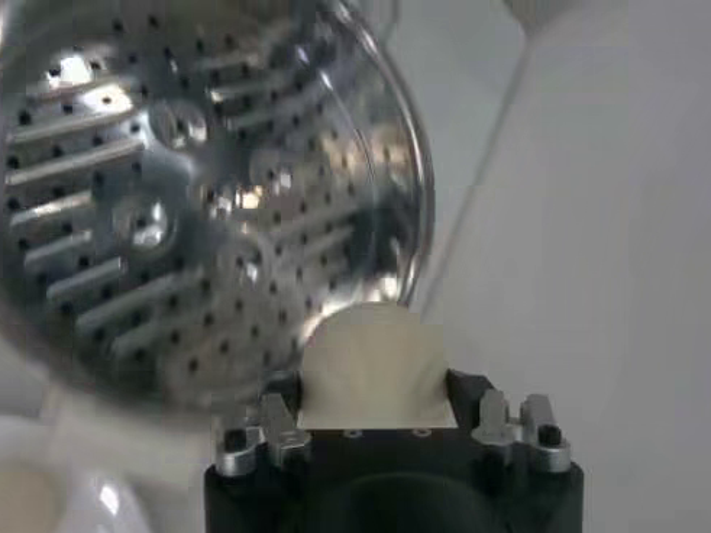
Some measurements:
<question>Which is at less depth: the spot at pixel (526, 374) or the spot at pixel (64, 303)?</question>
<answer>the spot at pixel (64, 303)</answer>
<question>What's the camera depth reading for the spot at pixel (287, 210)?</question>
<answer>37.4 cm</answer>
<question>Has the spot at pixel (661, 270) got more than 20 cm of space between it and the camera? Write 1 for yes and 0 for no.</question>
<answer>1</answer>
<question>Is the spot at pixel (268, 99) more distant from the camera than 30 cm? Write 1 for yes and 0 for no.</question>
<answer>1</answer>
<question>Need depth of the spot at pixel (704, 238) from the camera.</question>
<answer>40.2 cm</answer>
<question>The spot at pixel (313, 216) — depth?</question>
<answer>38.3 cm</answer>
